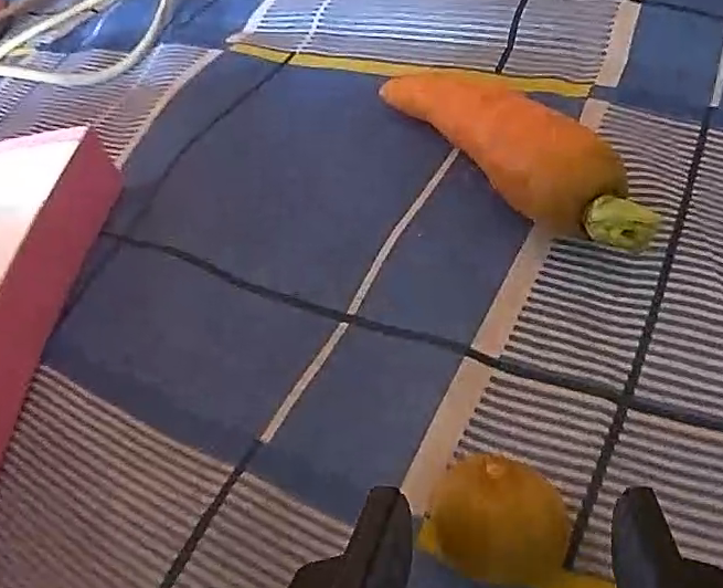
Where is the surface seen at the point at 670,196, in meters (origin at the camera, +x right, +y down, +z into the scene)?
(0.088, -0.029, 0.179)

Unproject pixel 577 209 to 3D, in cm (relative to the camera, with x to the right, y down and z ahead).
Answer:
(5.4, -2.2, 16.5)

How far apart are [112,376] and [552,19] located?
19.6cm

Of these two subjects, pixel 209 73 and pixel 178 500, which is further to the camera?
pixel 209 73

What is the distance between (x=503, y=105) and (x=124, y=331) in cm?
13.2

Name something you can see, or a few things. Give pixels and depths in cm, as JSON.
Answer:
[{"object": "small yellow-green fruit", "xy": [498, 533], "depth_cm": 11.8}, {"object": "carrot", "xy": [514, 155], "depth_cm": 18.0}]

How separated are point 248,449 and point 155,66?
210 mm

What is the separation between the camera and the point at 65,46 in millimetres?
369

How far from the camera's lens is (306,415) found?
16.5 cm

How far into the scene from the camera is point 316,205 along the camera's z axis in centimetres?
21.3

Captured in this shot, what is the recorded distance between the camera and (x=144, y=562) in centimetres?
14.8

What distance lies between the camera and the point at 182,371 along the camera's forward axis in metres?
0.18

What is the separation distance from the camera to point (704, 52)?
0.669 ft

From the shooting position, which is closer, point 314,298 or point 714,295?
point 714,295

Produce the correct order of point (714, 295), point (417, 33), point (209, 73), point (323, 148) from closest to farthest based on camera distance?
1. point (714, 295)
2. point (323, 148)
3. point (417, 33)
4. point (209, 73)

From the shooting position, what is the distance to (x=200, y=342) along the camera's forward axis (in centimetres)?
18.8

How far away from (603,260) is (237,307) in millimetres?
103

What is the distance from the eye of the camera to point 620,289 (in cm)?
16.6
